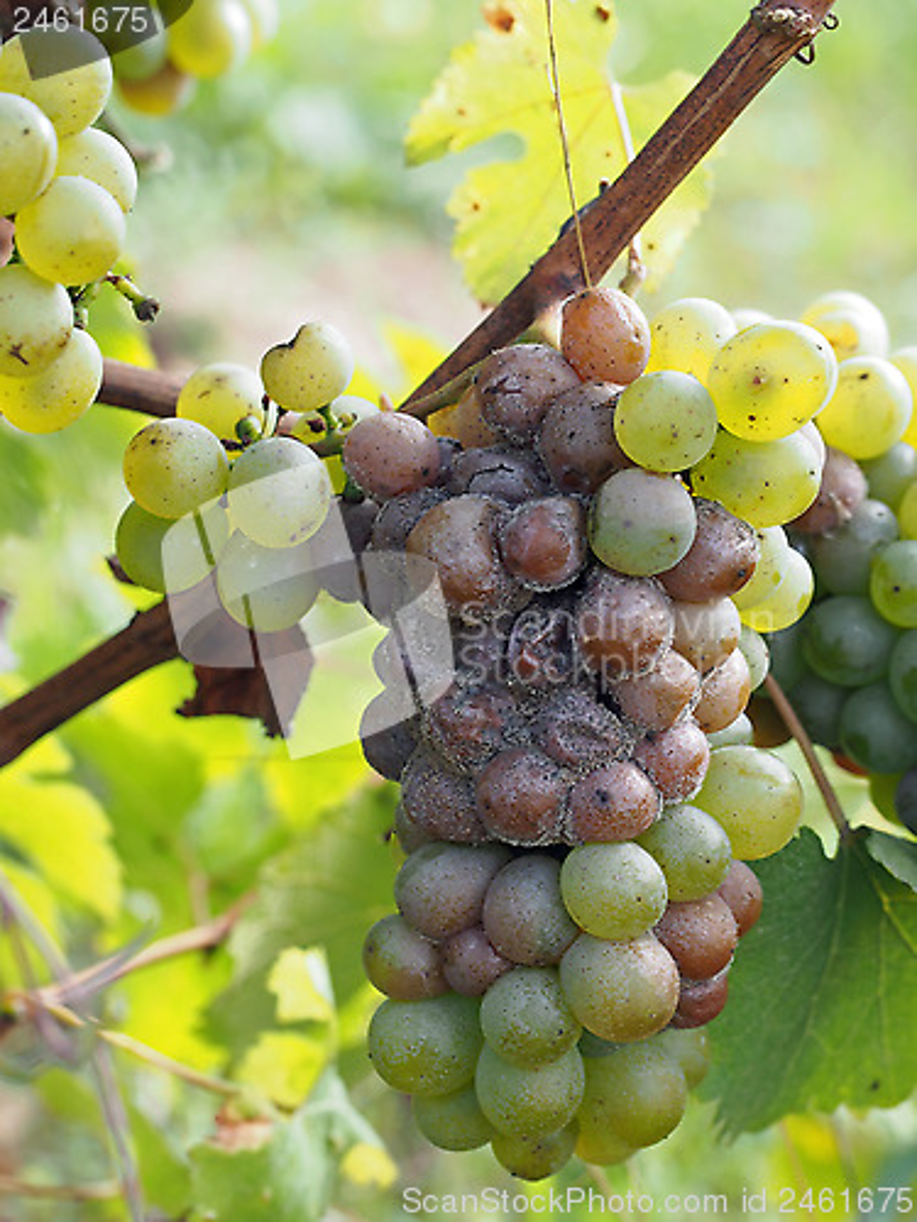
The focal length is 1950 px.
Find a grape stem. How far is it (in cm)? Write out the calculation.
Position in the image: (810, 756)
Opposite edges: (769, 675), (849, 837)
Apparent size = √((849 - 769)² + (837 - 675)²) = 181 px
True size ≈ 3.1 cm
Depth = focal length · true size / apparent size = 1950 · 3.1 / 181 = 33.4 cm
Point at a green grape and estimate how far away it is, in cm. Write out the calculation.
Position in the image: (771, 380)
Opposite edges: (720, 416), (825, 343)
Apparent size = √((825 - 720)² + (416 - 343)²) = 128 px
True size ≈ 1.8 cm
Depth = focal length · true size / apparent size = 1950 · 1.8 / 128 = 27.4 cm
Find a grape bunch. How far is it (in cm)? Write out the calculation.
Position in the image: (578, 714)
Opposite edges: (526, 1176), (629, 304)
Apparent size = √((629 - 526)² + (1176 - 304)²) = 878 px
True size ≈ 12.4 cm
Depth = focal length · true size / apparent size = 1950 · 12.4 / 878 = 27.5 cm
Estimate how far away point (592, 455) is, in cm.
27.1
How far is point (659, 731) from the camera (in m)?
0.277
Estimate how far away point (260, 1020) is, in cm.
42.4
